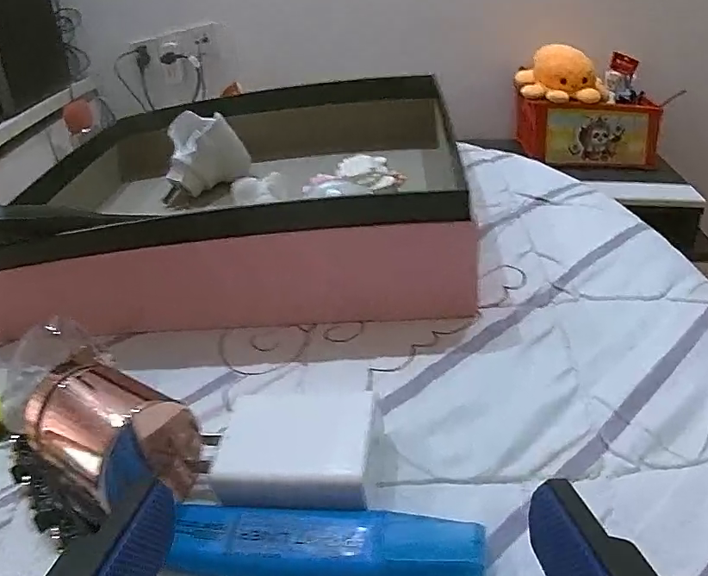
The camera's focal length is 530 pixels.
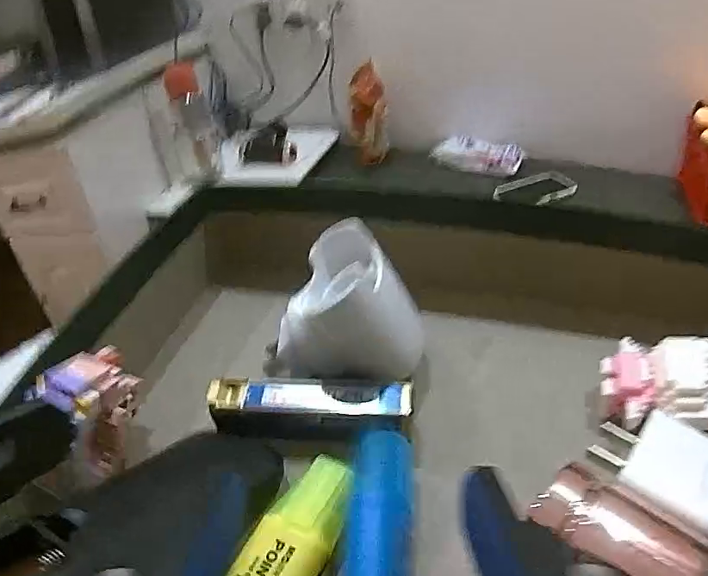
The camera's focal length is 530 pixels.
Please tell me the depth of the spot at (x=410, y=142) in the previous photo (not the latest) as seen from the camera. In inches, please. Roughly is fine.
The distance from the camera to the spot at (x=410, y=142) in the previous photo (not the latest) is 16 inches.
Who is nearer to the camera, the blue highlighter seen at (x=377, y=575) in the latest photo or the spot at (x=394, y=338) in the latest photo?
Between the blue highlighter seen at (x=377, y=575) in the latest photo and the spot at (x=394, y=338) in the latest photo, the one closer to the camera is the blue highlighter seen at (x=377, y=575) in the latest photo.
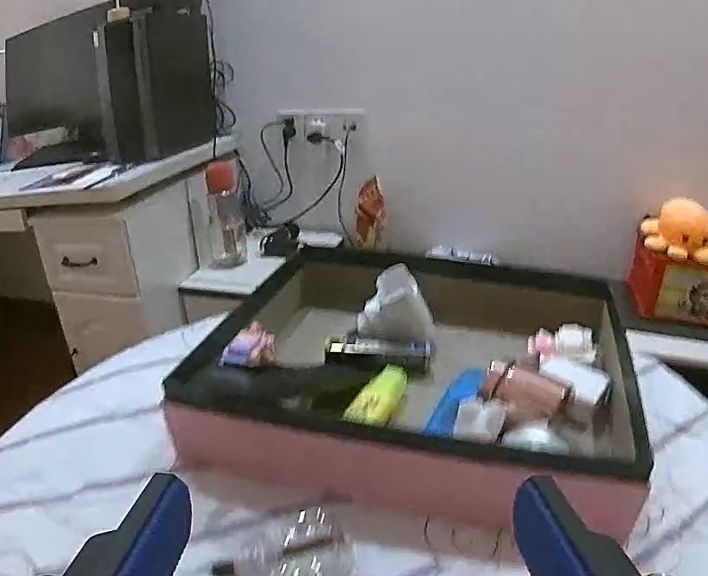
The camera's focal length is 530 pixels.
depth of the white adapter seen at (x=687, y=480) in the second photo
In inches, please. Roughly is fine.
The white adapter seen at (x=687, y=480) in the second photo is at a depth of 5 inches.
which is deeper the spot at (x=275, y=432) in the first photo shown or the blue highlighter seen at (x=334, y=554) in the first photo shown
Of the spot at (x=275, y=432) in the first photo shown and the blue highlighter seen at (x=334, y=554) in the first photo shown, the more distant from the viewpoint is the spot at (x=275, y=432) in the first photo shown.
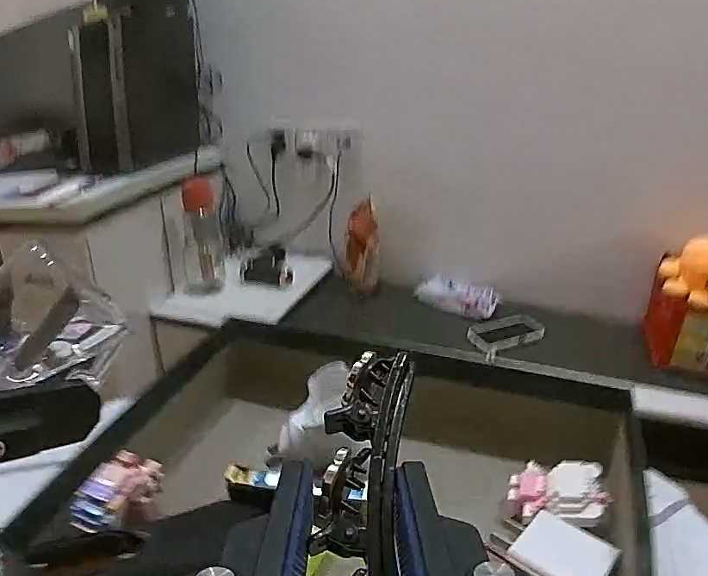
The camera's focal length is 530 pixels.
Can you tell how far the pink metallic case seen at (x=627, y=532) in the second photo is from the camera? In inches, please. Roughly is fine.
The photo places the pink metallic case seen at (x=627, y=532) in the second photo at a depth of 4 inches.
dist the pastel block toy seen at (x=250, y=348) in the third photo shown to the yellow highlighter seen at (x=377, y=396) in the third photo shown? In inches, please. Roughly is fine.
The Euclidean distance from the pastel block toy seen at (x=250, y=348) in the third photo shown to the yellow highlighter seen at (x=377, y=396) in the third photo shown measures 3 inches.
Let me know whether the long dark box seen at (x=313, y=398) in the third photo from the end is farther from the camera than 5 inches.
yes
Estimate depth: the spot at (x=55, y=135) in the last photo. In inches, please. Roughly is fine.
The spot at (x=55, y=135) in the last photo sits 54 inches from the camera.
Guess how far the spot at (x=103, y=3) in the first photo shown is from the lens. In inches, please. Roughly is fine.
The distance between the lens and the spot at (x=103, y=3) in the first photo shown is 45 inches.
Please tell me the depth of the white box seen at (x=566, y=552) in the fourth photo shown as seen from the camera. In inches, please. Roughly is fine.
From where the picture was taken, the white box seen at (x=566, y=552) in the fourth photo shown is about 8 inches away.
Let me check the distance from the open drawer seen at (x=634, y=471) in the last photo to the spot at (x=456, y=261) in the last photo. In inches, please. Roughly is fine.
Going straight from the open drawer seen at (x=634, y=471) in the last photo to the spot at (x=456, y=261) in the last photo covers 41 inches.
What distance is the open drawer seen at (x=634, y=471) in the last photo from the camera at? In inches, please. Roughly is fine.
The open drawer seen at (x=634, y=471) in the last photo is at a depth of 9 inches.
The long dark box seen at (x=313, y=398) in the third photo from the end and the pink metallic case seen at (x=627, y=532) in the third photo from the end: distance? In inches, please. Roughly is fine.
Going straight from the long dark box seen at (x=313, y=398) in the third photo from the end to the pink metallic case seen at (x=627, y=532) in the third photo from the end covers 5 inches.
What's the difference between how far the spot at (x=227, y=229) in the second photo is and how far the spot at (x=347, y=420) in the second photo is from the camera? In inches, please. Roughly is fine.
The distance from the camera to the spot at (x=227, y=229) in the second photo exceeds that to the spot at (x=347, y=420) in the second photo by 4 inches.
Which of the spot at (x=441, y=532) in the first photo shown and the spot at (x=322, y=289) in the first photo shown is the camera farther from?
Out of the spot at (x=441, y=532) in the first photo shown and the spot at (x=322, y=289) in the first photo shown, the one further from the camera is the spot at (x=322, y=289) in the first photo shown.
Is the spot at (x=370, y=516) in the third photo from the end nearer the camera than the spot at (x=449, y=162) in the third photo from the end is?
yes
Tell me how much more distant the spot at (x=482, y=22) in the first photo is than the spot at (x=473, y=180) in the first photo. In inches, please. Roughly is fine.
The offset in depth of the spot at (x=482, y=22) in the first photo relative to the spot at (x=473, y=180) in the first photo is 32 inches.
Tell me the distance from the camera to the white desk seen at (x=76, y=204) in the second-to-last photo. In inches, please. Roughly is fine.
Measured from the camera, the white desk seen at (x=76, y=204) in the second-to-last photo is 41 inches away.
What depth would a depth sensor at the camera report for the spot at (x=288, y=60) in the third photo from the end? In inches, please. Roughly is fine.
Seen from the camera, the spot at (x=288, y=60) in the third photo from the end lies at a depth of 44 inches.
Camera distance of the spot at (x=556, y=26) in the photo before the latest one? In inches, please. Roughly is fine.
The distance from the camera to the spot at (x=556, y=26) in the photo before the latest one is 43 inches.
